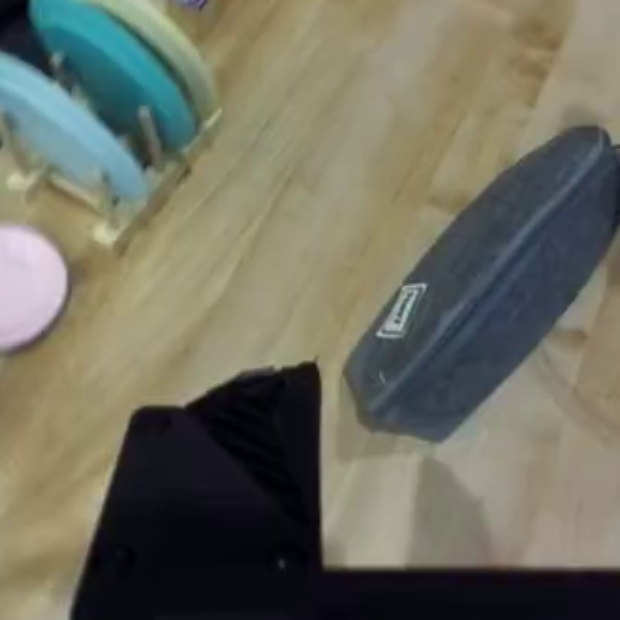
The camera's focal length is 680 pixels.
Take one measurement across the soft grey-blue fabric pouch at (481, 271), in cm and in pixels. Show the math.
Real span: about 8.5 cm
Opposite edges: (440, 236), (548, 329)
Span in the image = sqrt((548 - 440)^2 + (329 - 236)^2) = 143 px
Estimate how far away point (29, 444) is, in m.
0.385
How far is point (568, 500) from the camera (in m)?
0.407
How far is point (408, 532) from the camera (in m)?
0.390
